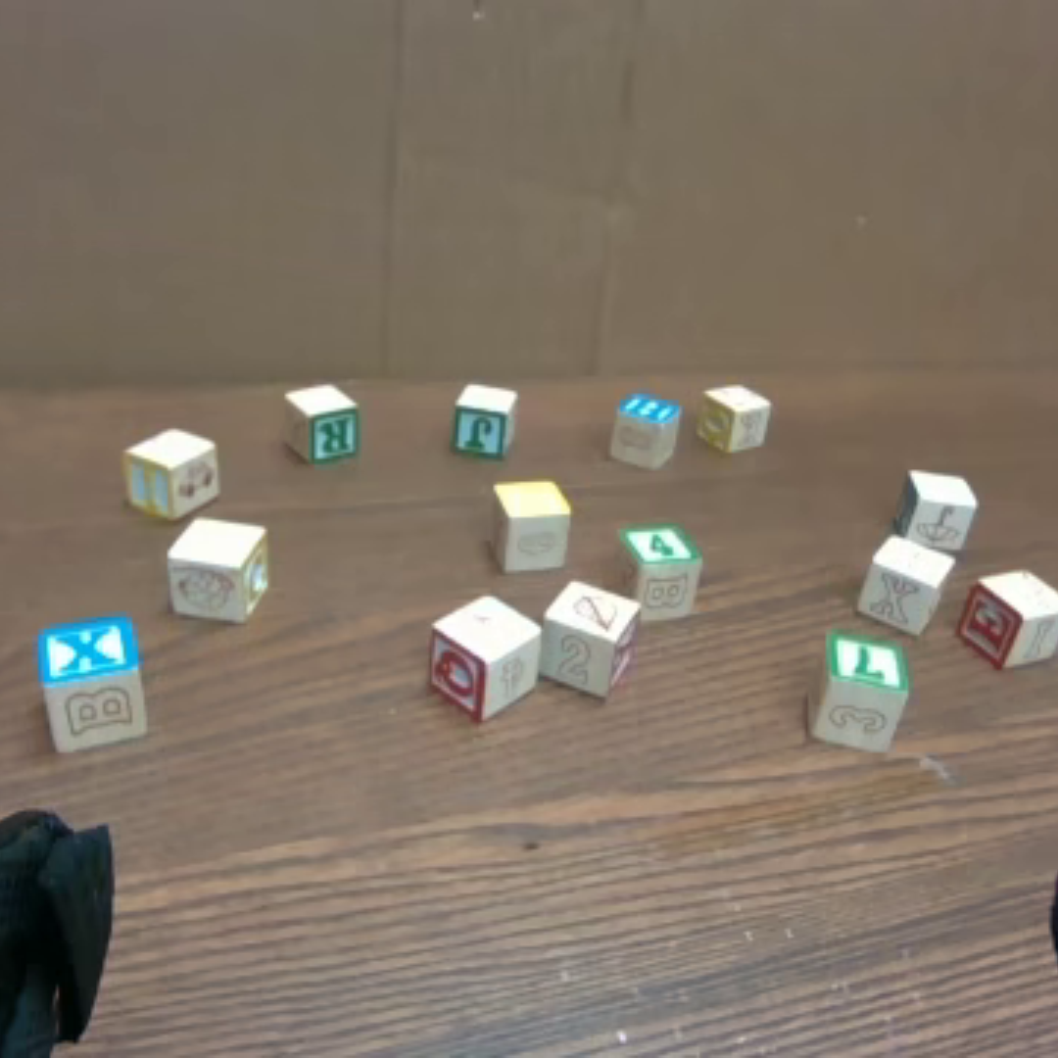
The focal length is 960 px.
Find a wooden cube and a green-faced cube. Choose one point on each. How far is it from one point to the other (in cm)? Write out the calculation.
Wooden cube: pixel (489, 642), depth ≈ 35.1 cm
Green-faced cube: pixel (859, 695), depth ≈ 35.5 cm
Offset across the image ≈ 13.9 cm
Depth offset = 35.5 - 35.1 = 0.4 cm
Distance = √(offset across the image² + depth offset²) = √(13.9² + 0.4²) = 13.9 cm
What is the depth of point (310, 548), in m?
0.447
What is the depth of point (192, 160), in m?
0.537
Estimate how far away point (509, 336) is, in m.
0.650
